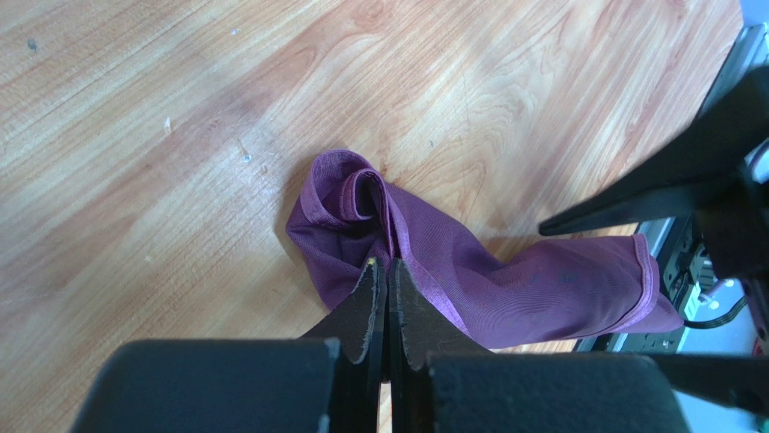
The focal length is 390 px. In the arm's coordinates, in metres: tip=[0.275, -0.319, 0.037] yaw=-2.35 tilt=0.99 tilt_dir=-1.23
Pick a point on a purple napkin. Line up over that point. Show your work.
Purple napkin: pixel (575, 289)
Spot straight below the gripper: (352, 261)
Error right in the image ≈ 0.112 m
Error up in the image ≈ -0.018 m
Image right, in the arm's axes = (cos(yaw), sin(yaw)) = (cos(-2.35), sin(-2.35)) = (-0.703, -0.711)
Image up, in the arm's axes = (-sin(yaw), cos(yaw)) = (0.711, -0.703)
Move = error right · image right + error up · image up = 0.112 · (-0.703, -0.711) + (-0.018) · (0.711, -0.703) = (-0.092, -0.067) m
Target = tip + move = (0.275, -0.319) + (-0.092, -0.067) = (0.183, -0.386) m
Distance to move = √((-0.092)² + (-0.067)²) = 0.114 m
Lined up before the move (within 0.02 m)? 0.114 ≥ 0.02, so no
